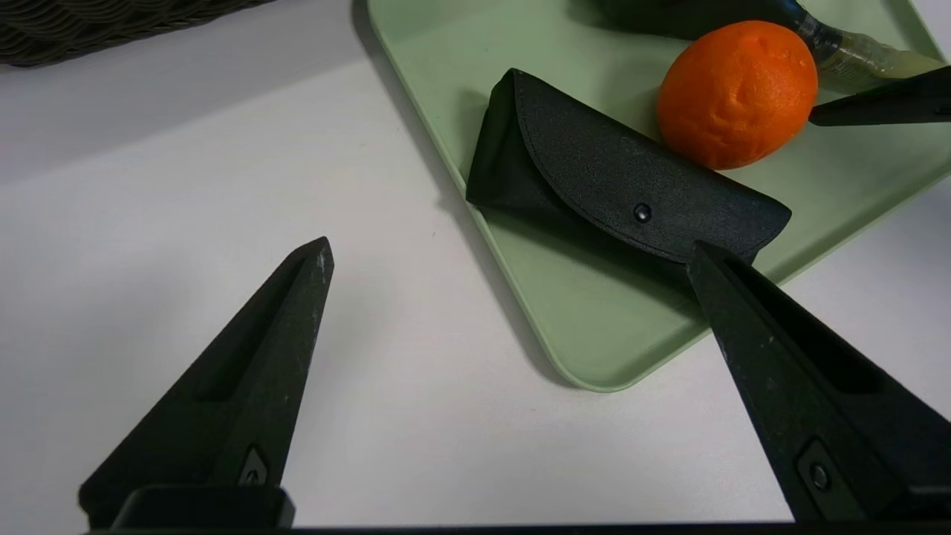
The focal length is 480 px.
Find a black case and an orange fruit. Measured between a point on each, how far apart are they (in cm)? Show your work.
Black case: pixel (569, 172), depth: about 23.1 cm
Orange fruit: pixel (741, 80), depth: about 23.0 cm
Offset across the image: about 9.5 cm
Depth offset = 23.1 - 23.0 = 0.1 cm
Total distance = sqrt(offset across the image^2 + depth offset^2) = sqrt(9.5^2 + 0.1^2) = 9.5 cm
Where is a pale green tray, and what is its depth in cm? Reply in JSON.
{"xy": [615, 324], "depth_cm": 26.5}
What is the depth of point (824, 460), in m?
0.076
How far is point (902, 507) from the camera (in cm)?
6.3
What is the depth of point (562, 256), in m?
0.265
